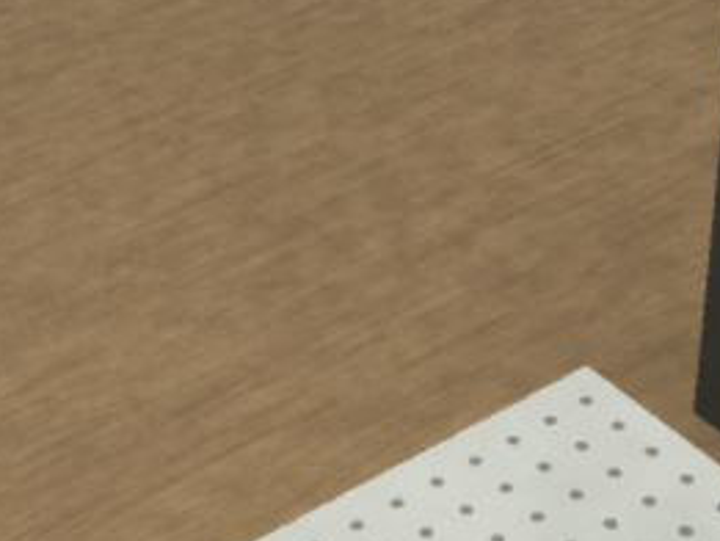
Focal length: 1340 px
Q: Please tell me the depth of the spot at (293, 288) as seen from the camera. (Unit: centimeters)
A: The depth is 206.5 centimeters.
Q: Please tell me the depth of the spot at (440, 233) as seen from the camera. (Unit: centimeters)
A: The depth is 215.1 centimeters.
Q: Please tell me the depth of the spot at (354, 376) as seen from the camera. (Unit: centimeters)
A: The depth is 188.7 centimeters.
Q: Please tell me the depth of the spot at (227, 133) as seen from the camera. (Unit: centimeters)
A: The depth is 246.0 centimeters.
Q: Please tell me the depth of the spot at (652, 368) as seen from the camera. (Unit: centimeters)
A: The depth is 185.3 centimeters.
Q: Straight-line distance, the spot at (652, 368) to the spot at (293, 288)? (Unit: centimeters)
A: About 55.2 centimeters apart.
